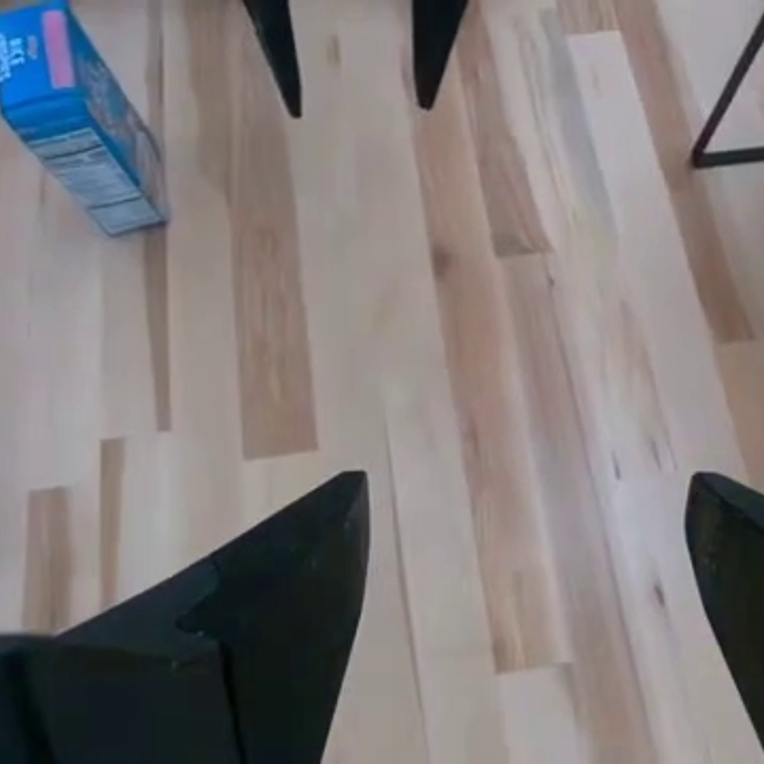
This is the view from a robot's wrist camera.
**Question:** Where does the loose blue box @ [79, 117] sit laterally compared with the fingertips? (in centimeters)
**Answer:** 22.7 left

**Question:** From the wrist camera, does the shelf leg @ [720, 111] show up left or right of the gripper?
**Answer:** right

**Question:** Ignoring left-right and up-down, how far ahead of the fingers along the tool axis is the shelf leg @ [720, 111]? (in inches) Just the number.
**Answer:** 15.3

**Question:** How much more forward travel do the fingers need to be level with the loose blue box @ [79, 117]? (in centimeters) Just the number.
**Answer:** 30.6

